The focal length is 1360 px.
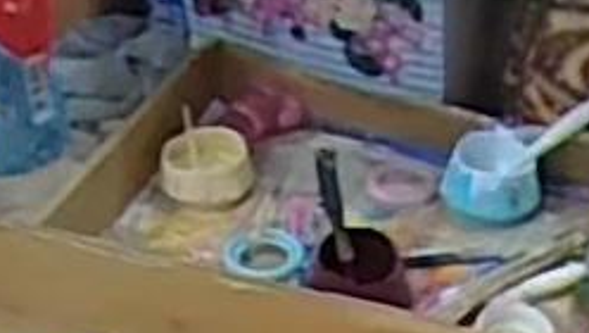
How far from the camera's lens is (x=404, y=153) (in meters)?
0.712

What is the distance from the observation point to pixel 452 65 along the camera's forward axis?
0.735m

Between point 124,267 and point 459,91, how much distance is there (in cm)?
26.9

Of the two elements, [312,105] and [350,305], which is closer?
[350,305]

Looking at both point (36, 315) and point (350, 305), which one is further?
point (36, 315)

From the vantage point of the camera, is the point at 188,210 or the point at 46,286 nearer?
the point at 46,286

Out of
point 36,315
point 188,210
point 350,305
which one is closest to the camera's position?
point 350,305

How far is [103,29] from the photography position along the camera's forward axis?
719mm

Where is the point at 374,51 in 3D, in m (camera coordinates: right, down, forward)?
(0.040, -0.059, 0.691)

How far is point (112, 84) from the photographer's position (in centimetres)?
70.4

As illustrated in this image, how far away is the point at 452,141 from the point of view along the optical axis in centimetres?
69.3

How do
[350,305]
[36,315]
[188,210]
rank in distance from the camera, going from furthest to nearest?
[188,210], [36,315], [350,305]

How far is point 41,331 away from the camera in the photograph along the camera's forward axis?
0.592 m

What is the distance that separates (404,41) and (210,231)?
0.137 meters

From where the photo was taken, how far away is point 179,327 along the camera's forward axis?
58.0cm

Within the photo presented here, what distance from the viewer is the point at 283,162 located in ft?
2.323

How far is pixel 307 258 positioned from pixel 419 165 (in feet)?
0.344

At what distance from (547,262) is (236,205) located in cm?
15.5

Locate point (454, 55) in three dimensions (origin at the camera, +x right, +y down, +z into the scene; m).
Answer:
(0.085, -0.059, 0.723)

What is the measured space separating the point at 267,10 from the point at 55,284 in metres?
0.192

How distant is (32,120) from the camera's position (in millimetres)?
621

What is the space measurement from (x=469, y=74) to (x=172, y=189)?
184 millimetres

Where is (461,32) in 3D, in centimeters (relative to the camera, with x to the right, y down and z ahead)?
(8.5, -6.8, 69.3)
